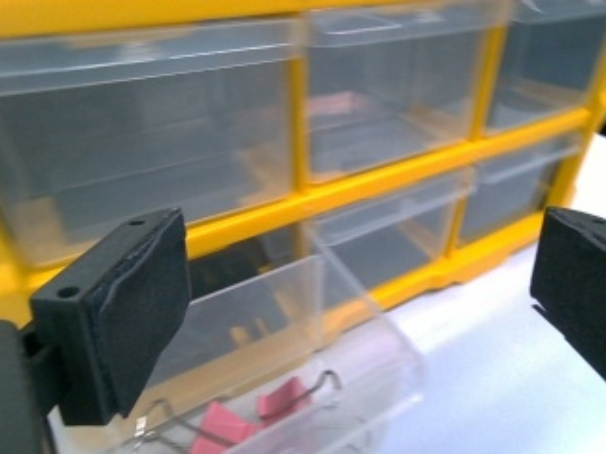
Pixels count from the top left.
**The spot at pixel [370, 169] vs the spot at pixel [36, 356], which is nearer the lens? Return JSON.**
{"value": "spot at pixel [36, 356]"}

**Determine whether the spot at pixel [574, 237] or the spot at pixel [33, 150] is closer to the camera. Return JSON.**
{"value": "spot at pixel [574, 237]"}

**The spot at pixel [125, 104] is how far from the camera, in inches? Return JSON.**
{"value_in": 5.9}

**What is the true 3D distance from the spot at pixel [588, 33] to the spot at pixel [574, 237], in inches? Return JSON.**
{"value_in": 9.5}

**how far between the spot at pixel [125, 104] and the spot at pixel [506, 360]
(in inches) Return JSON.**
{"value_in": 10.2}

